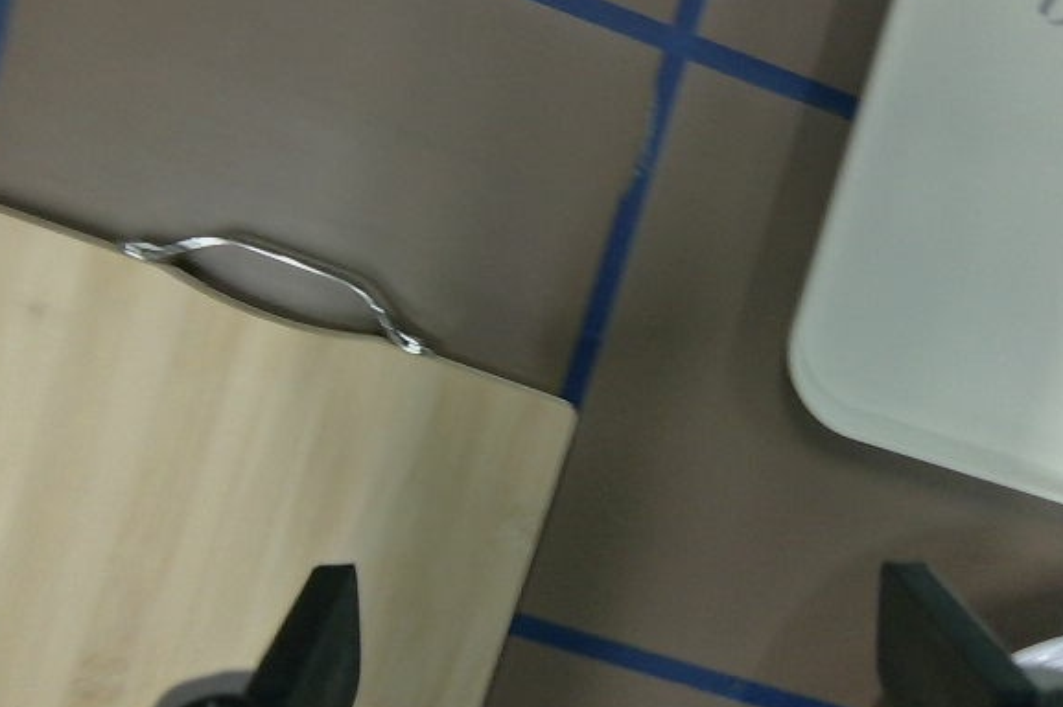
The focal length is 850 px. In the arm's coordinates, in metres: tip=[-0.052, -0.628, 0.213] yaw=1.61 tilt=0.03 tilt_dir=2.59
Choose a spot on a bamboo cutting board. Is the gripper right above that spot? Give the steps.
Bamboo cutting board: at (174, 448)
Where the gripper would land: (567, 377)
Error right in the picture ≈ -0.160 m
Error up in the picture ≈ -0.024 m
Picture right, in the arm's axes = (cos(yaw), sin(yaw)) = (cos(1.61), sin(1.61)) = (-0.039, 0.999)
Picture up, in the arm's axes = (-sin(yaw), cos(yaw)) = (-0.999, -0.039)
Move = error right × picture right + error up × picture up = -0.160 × (-0.039, 0.999) + (-0.024) × (-0.999, -0.039) = (0.030, -0.159) m
Goal = tip + move = (-0.052, -0.628) + (0.030, -0.159) = (-0.022, -0.787) m
Distance to move = √(0.030² + (-0.159)²) = 0.162 m
Lined up (within 0.02 m)? 0.162 ≥ 0.02, so no
